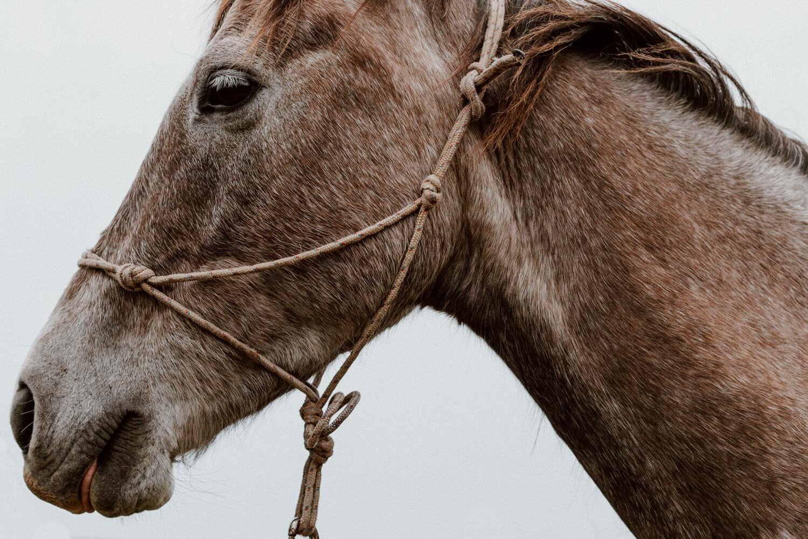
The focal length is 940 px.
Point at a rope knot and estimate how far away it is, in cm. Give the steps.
Location: (472, 90)
Edge pixels: (472, 62), (475, 120)
Apparent size = sqrt((475 - 472)**2 + (120 - 62)**2) = 58 px
Real size ~ 5.0 cm
Distance = focal length * real size / apparent size = 940 * 5.0 / 58 = 81.0 cm
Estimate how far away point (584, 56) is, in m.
0.86
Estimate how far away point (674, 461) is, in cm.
74.9
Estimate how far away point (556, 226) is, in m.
0.80
